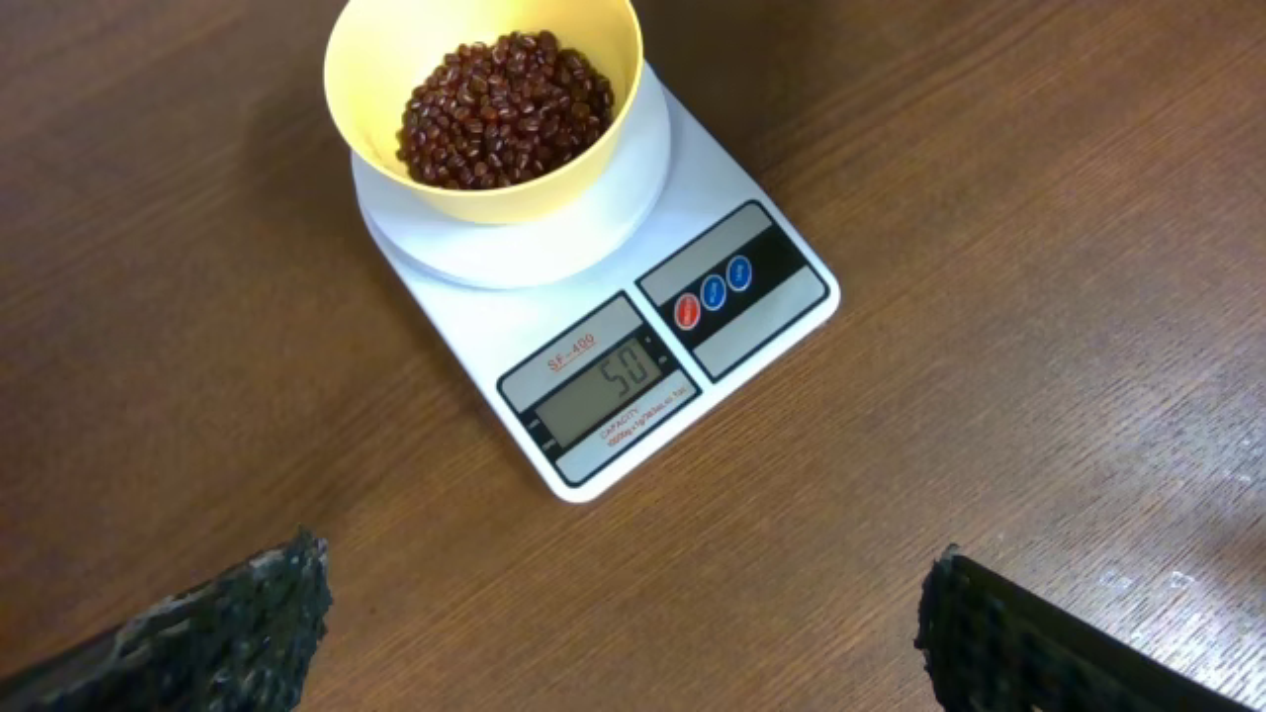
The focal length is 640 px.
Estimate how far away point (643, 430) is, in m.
0.267
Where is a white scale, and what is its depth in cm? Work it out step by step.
Position in the image: (618, 307)
Edge pixels: (450, 346), (716, 144)
Apparent size = √((716 - 450)² + (346 - 144)²) = 334 px
Real size ≈ 15.1 cm
Depth = focal length · real size / apparent size = 640 · 15.1 / 334 = 28.9 cm
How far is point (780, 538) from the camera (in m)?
0.268
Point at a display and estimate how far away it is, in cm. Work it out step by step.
Position in the image: (622, 374)
Edge pixels: (549, 428), (648, 355)
Apparent size = √((648 - 549)² + (428 - 355)²) = 123 px
Real size ≈ 5.1 cm
Depth = focal length · real size / apparent size = 640 · 5.1 / 123 = 26.5 cm
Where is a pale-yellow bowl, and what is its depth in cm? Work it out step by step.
Position in the image: (392, 36)
Edge pixels: (331, 111), (626, 111)
Apparent size = 626 - 331 = 295 px
Real size ≈ 11.5 cm
Depth = focal length · real size / apparent size = 640 · 11.5 / 295 = 24.9 cm
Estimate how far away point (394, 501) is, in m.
0.277
